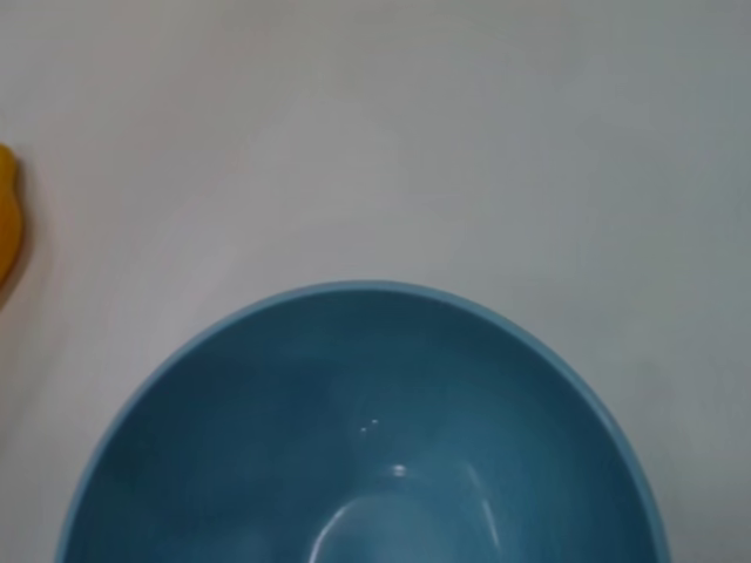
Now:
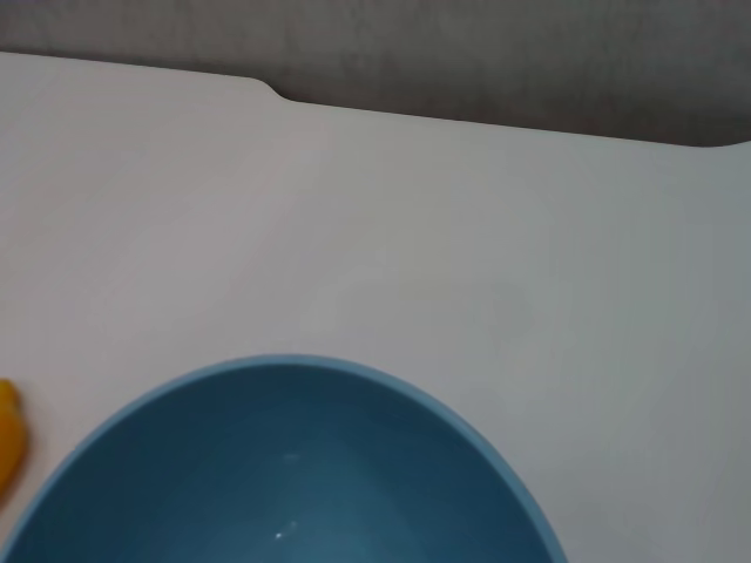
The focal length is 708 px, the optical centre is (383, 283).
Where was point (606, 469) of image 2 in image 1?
[696, 209]
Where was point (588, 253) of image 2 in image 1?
out of view
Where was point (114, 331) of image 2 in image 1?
[77, 68]
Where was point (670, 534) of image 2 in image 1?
out of view
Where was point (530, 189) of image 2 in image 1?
out of view
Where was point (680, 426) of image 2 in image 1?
out of view
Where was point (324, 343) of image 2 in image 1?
[336, 72]
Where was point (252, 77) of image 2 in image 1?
out of view
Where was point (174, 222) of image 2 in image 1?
out of view
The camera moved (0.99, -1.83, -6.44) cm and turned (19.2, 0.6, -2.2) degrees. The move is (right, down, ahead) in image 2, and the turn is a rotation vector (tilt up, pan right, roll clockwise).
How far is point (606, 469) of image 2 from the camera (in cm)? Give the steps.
Same point in image 1: (696, 209)
Lens distortion: small
Without the rotation = (696, 209) rotated by (-19.2, -0.6, 2.2) degrees = (693, 462)
Disparity in x = 693 - 606 = 87 px
Pixels from centre = 693 - 383 = 310 px
Depth = (focal length × move right - pixels from centre × move ahead) / disparity = (708 × 0.99 - 310 × (-6.44)) / 87 = (700.92 - (-1996.4)) / 87 = 2697.32 / 87 = 31.0 cm
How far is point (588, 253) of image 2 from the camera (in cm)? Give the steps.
Same point in image 1: out of view, so can't triangulate
Depth by eye ≈ 40.4 cm
